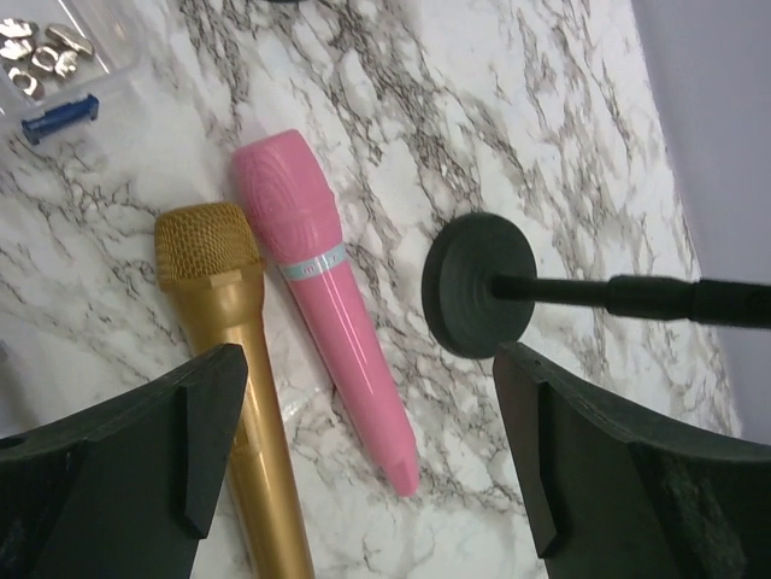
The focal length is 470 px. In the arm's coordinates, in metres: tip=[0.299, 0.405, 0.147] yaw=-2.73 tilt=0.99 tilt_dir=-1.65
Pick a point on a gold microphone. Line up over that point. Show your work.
Gold microphone: at (207, 256)
Going straight down, the gripper lands at: (260, 328)
Gap right in the picture ≈ -0.026 m
Gap up in the picture ≈ 0.033 m
Picture right, in the arm's axes = (cos(yaw), sin(yaw)) = (cos(-2.73), sin(-2.73)) = (-0.916, -0.400)
Picture up, in the arm's axes = (-sin(yaw), cos(yaw)) = (0.400, -0.916)
Move = gap right × picture right + gap up × picture up = -0.026 × (-0.916, -0.400) + 0.033 × (0.400, -0.916) = (0.037, -0.020) m
Target = tip + move = (0.299, 0.405) + (0.037, -0.020) = (0.336, 0.385) m
Length of the move = √(0.037² + (-0.020)²) = 0.042 m
Lined up to begin with (within 0.02 m)? 0.042 ≥ 0.02, so no
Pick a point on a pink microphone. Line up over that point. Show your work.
Pink microphone: at (287, 196)
Going straight down, the gripper lands at: (260, 328)
Gap right in the picture ≈ 0.011 m
Gap up in the picture ≈ 0.062 m
Picture right, in the arm's axes = (cos(yaw), sin(yaw)) = (cos(-2.73), sin(-2.73)) = (-0.916, -0.400)
Picture up, in the arm's axes = (-sin(yaw), cos(yaw)) = (0.400, -0.916)
Move = gap right × picture right + gap up × picture up = 0.011 × (-0.916, -0.400) + 0.062 × (0.400, -0.916) = (0.015, -0.061) m
Target = tip + move = (0.299, 0.405) + (0.015, -0.061) = (0.314, 0.344) m
Length of the move = √(0.015² + (-0.061)²) = 0.063 m
Lined up to begin with (within 0.02 m)? 0.063 ≥ 0.02, so no
